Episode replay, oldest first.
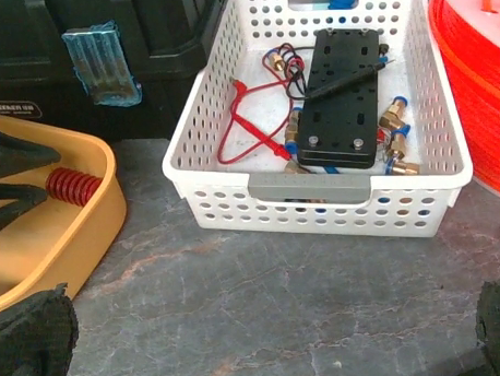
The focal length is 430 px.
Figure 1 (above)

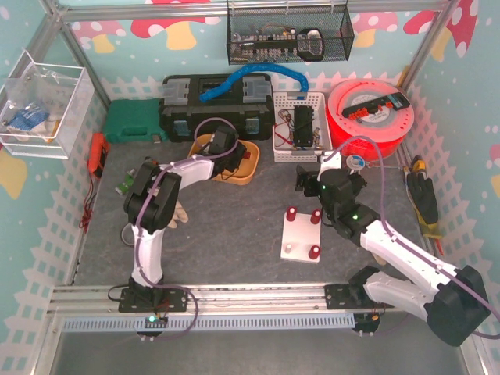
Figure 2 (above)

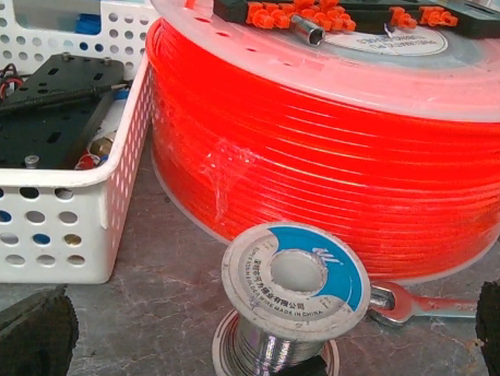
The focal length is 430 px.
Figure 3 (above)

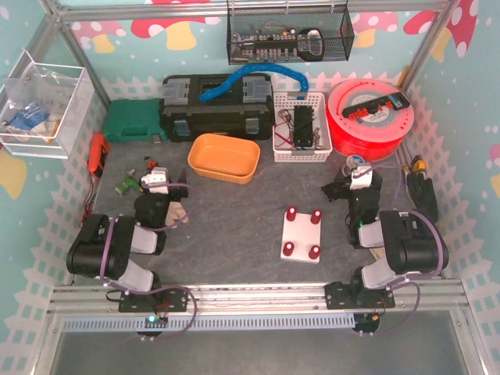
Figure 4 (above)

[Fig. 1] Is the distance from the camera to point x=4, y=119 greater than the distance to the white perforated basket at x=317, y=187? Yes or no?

yes

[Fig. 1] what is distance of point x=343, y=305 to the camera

12.0 inches

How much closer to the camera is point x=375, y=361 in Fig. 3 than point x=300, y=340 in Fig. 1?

2.8 inches

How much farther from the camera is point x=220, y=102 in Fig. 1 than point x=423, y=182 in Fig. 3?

7.3 inches

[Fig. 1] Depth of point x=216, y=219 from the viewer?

13.4 inches

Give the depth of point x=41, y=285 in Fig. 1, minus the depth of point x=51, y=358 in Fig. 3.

7.6 inches

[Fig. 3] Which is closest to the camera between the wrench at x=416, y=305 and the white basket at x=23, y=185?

the white basket

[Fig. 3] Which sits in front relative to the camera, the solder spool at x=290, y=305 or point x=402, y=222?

the solder spool at x=290, y=305

